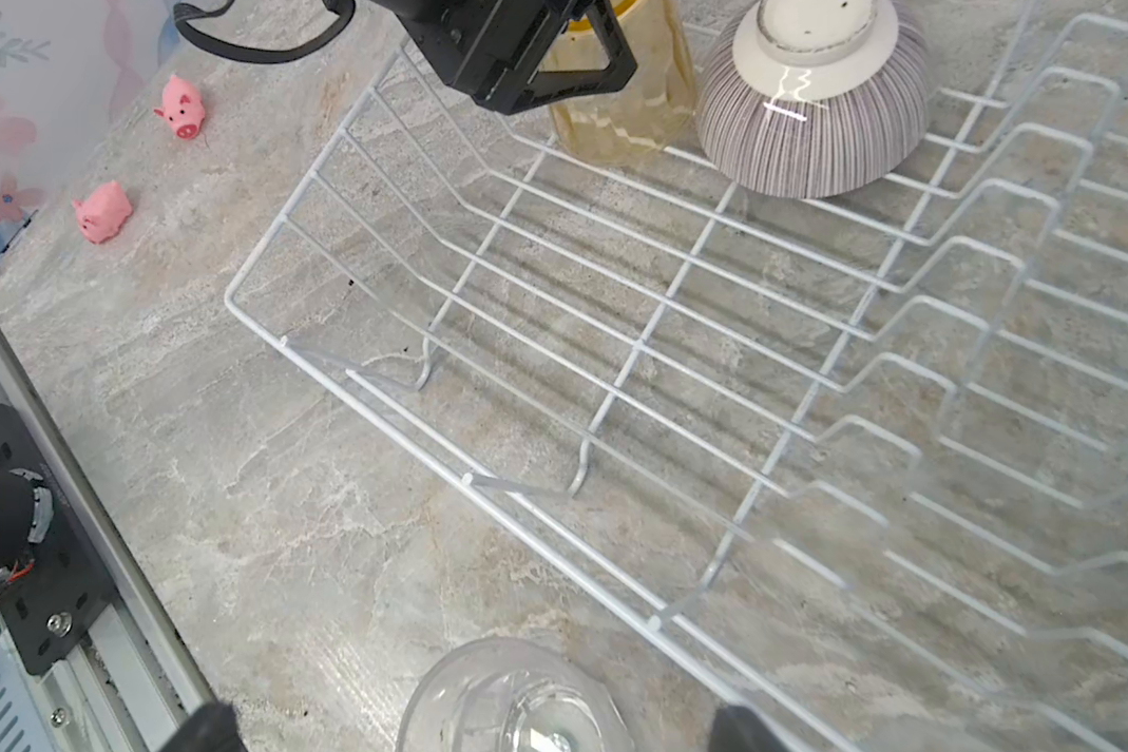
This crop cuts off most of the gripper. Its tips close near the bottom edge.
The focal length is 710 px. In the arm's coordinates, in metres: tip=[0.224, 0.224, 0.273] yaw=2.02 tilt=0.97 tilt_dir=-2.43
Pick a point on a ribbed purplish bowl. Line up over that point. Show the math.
Ribbed purplish bowl: at (811, 110)
Where the gripper would land: (670, 716)
Offset right in the picture: about 0.099 m
Offset up in the picture: about 0.231 m
Picture right, in the arm's axes = (cos(yaw), sin(yaw)) = (cos(2.02), sin(2.02)) = (-0.434, 0.901)
Picture up, in the arm's axes = (-sin(yaw), cos(yaw)) = (-0.901, -0.434)
Move = offset right * picture right + offset up * picture up = 0.099 * (-0.434, 0.901) + 0.231 * (-0.901, -0.434) = (-0.251, -0.011) m
New position = tip + move = (0.224, 0.224) + (-0.251, -0.011) = (-0.027, 0.213) m
Distance to move = sqrt((-0.251)^2 + (-0.011)^2) = 0.251 m
Lined up before moving (within 0.02 m)? 0.251 >= 0.02, so no
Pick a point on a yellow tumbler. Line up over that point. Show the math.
Yellow tumbler: at (643, 78)
Where the gripper would land: (670, 716)
Offset right in the picture: about 0.027 m, after correcting for the viewing angle (in raw pixels, the point is left of the landing spot)
Offset up in the picture: about 0.269 m
Picture right, in the arm's axes = (cos(yaw), sin(yaw)) = (cos(2.02), sin(2.02)) = (-0.434, 0.901)
Picture up, in the arm's axes = (-sin(yaw), cos(yaw)) = (-0.901, -0.434)
Move = offset right * picture right + offset up * picture up = 0.027 * (-0.434, 0.901) + 0.269 * (-0.901, -0.434) = (-0.254, -0.092) m
New position = tip + move = (0.224, 0.224) + (-0.254, -0.092) = (-0.030, 0.132) m
Distance to move = sqrt((-0.254)^2 + (-0.092)^2) = 0.270 m
Lined up before moving (within 0.02 m)? 0.270 >= 0.02, so no
